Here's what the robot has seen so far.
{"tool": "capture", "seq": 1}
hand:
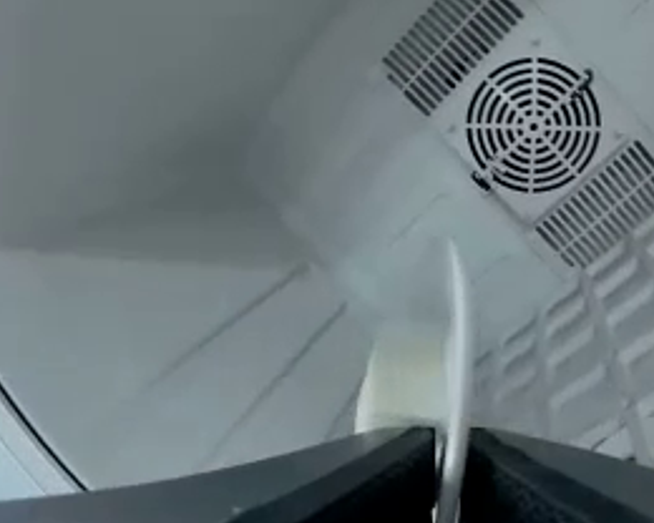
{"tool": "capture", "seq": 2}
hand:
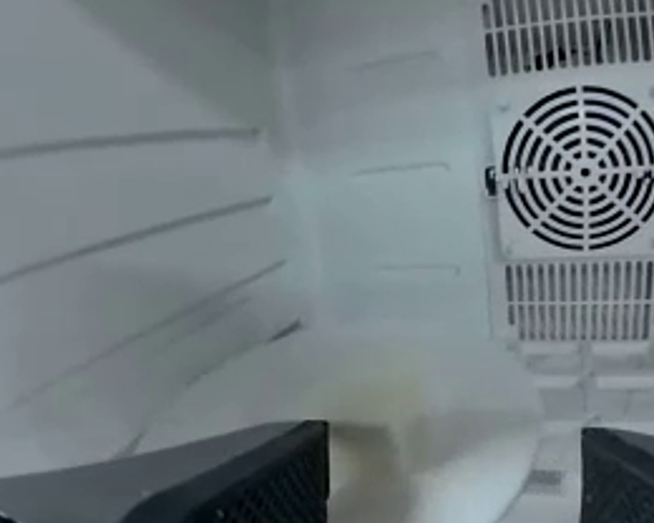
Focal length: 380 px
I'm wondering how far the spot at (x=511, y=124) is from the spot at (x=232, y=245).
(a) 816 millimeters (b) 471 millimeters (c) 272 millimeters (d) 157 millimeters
(d) 157 millimeters

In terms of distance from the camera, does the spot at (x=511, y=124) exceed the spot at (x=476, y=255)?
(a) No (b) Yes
(a) No

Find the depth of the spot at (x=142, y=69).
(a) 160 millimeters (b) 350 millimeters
(a) 160 millimeters

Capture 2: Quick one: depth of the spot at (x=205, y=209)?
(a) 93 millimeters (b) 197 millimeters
(b) 197 millimeters

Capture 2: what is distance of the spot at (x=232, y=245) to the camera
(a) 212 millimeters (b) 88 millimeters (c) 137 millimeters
(a) 212 millimeters

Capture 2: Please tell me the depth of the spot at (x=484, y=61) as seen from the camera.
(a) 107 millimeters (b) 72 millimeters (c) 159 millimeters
(c) 159 millimeters

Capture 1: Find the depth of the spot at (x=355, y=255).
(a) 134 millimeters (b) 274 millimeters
(b) 274 millimeters

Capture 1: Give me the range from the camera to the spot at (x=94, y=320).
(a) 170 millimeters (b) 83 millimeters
(a) 170 millimeters

